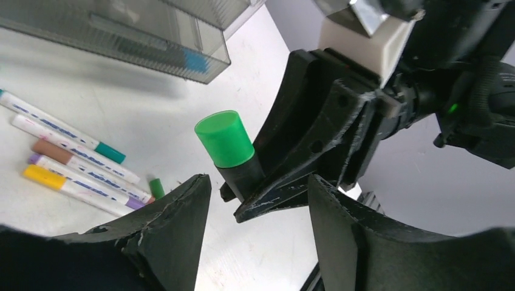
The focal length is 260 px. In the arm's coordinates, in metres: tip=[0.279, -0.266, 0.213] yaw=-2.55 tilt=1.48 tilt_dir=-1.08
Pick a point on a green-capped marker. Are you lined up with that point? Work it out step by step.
Green-capped marker: pixel (220, 131)
Spot straight below the gripper: (121, 237)
Gap right in the picture: about -0.027 m, ignoring height (the point only appears right of the landing spot because of the viewpoint)
Gap up in the picture: about 0.023 m
Picture right, in the arm's axes = (cos(yaw), sin(yaw)) = (cos(-2.55), sin(-2.55)) = (-0.830, -0.558)
Picture up, in the arm's axes = (-sin(yaw), cos(yaw)) = (0.558, -0.830)
Move = gap right * picture right + gap up * picture up = -0.027 * (-0.830, -0.558) + 0.023 * (0.558, -0.830) = (0.035, -0.004) m
New position = tip + move = (0.279, -0.266) + (0.035, -0.004) = (0.314, -0.270) m
Length of the move = sqrt(0.035^2 + (-0.004)^2) = 0.035 m
Lined up (within 0.02 m)? 0.035 >= 0.02, so no
